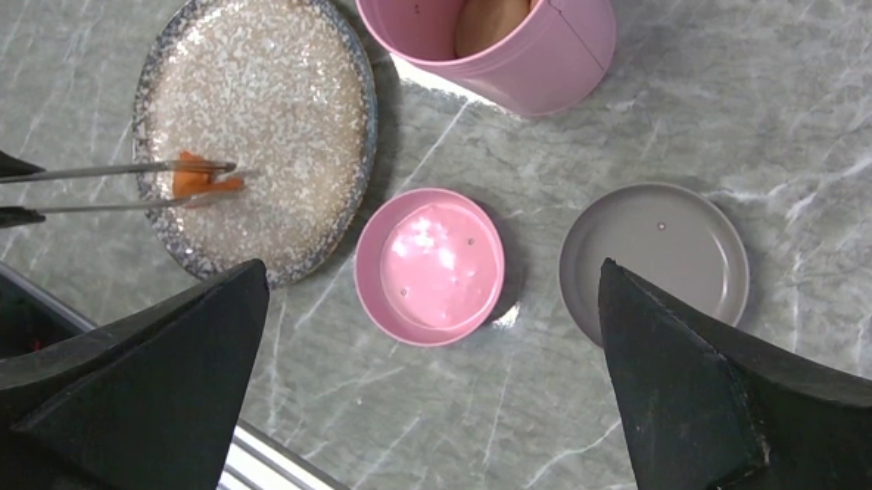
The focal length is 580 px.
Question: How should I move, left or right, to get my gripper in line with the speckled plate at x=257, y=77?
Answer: left

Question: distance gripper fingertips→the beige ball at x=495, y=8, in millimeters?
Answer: 272

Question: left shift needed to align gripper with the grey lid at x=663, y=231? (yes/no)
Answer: no

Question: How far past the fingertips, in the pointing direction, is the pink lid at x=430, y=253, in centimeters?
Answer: 16.7

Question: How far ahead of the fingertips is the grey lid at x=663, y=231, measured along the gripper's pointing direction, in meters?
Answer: 0.143

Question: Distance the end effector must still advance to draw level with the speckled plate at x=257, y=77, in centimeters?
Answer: 32.4

